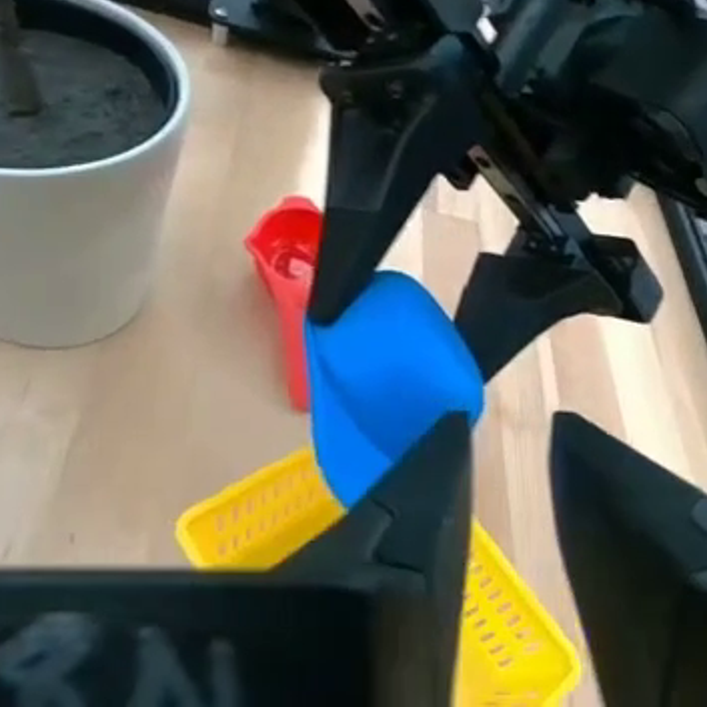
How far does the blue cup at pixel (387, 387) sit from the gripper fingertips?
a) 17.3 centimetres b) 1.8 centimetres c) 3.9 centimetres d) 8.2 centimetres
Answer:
d)
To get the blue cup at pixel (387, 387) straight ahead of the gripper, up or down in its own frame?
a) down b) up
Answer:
a)
